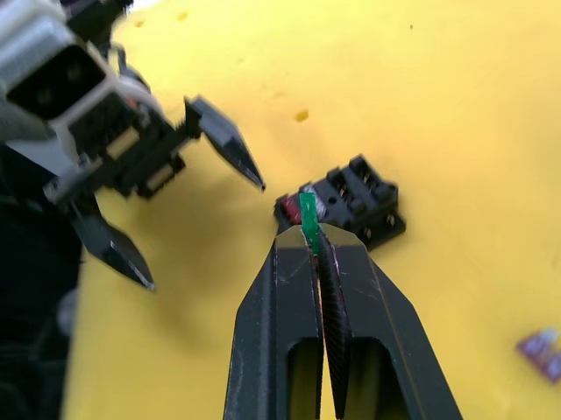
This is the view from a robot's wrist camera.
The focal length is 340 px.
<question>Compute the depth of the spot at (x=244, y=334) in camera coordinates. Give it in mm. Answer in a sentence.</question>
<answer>The distance from the camera to the spot at (x=244, y=334) is 61mm.</answer>
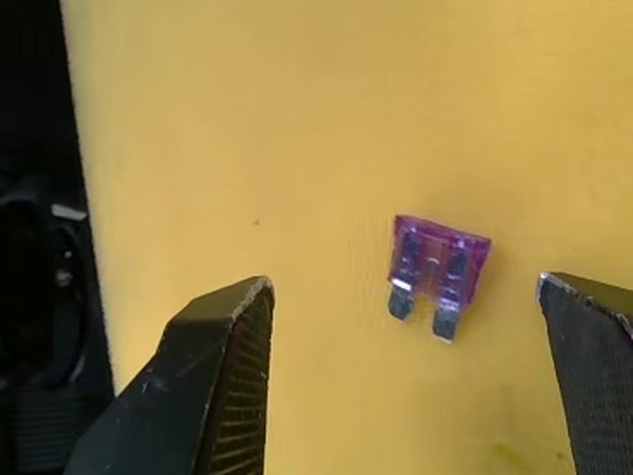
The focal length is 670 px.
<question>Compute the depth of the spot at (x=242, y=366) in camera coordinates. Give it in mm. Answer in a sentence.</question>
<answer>The distance from the camera to the spot at (x=242, y=366) is 78mm.</answer>
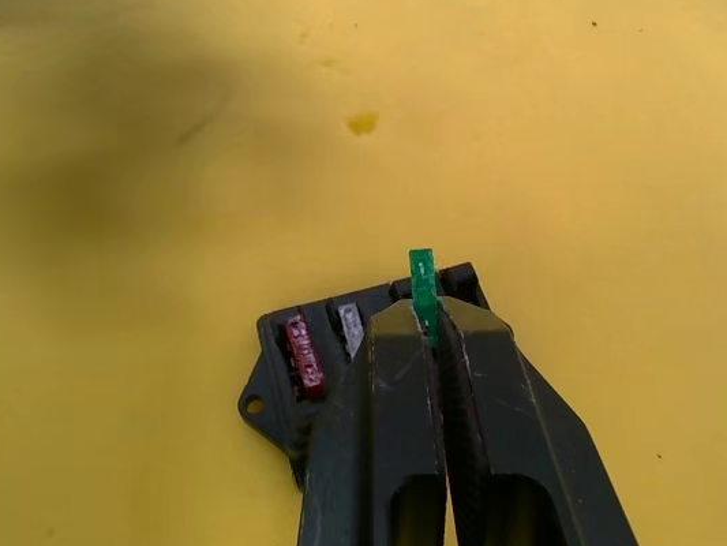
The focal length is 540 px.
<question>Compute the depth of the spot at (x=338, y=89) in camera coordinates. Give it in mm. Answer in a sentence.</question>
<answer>The distance from the camera to the spot at (x=338, y=89) is 210mm.</answer>
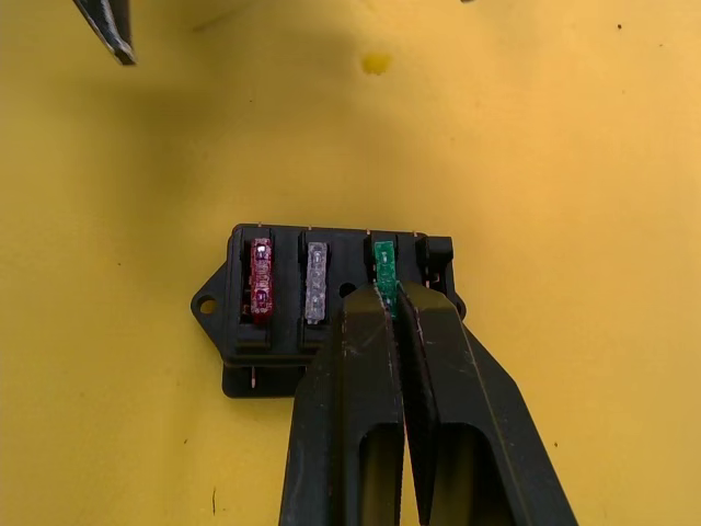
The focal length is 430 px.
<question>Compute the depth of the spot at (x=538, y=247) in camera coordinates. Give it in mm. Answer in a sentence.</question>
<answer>The distance from the camera to the spot at (x=538, y=247) is 152mm.</answer>
